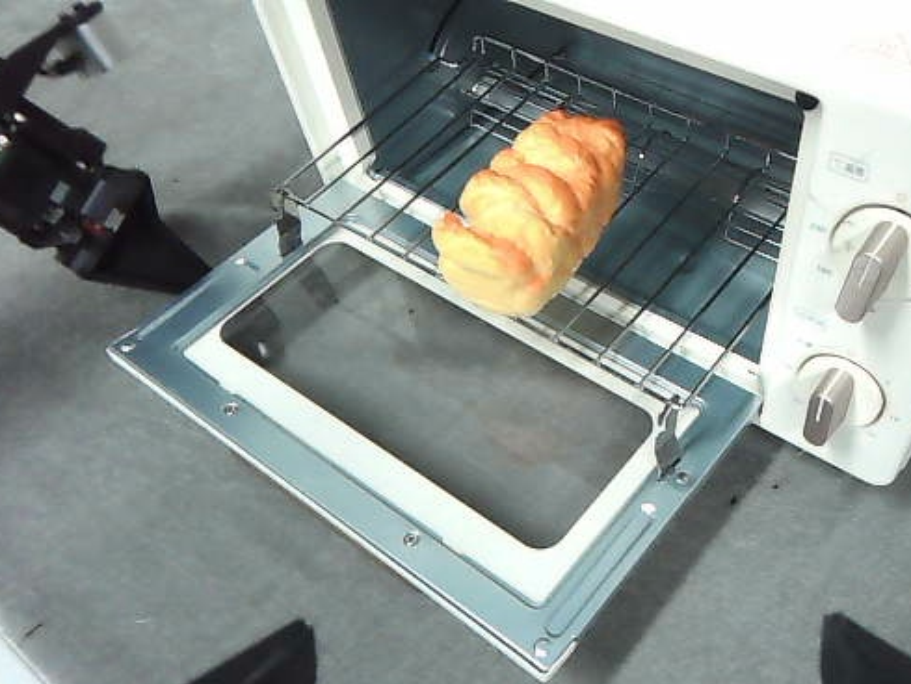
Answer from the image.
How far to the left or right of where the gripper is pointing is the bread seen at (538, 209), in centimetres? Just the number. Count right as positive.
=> -1.3
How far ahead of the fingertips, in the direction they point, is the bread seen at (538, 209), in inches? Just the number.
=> 10.3
